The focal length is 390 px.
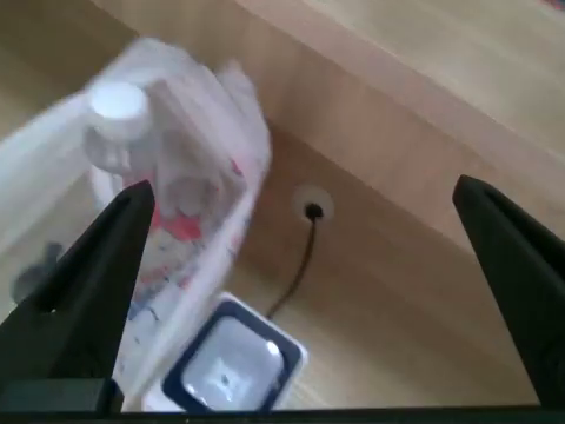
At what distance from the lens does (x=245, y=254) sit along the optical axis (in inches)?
15.90

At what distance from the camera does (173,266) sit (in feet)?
1.21

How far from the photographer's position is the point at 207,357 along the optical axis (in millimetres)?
349

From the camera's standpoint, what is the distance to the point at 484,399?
396mm

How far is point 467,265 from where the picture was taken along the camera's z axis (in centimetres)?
47.1

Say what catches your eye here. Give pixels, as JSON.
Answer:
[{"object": "bottle cap", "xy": [118, 106]}, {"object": "bag", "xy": [201, 177]}, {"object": "scanner", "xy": [232, 365]}]
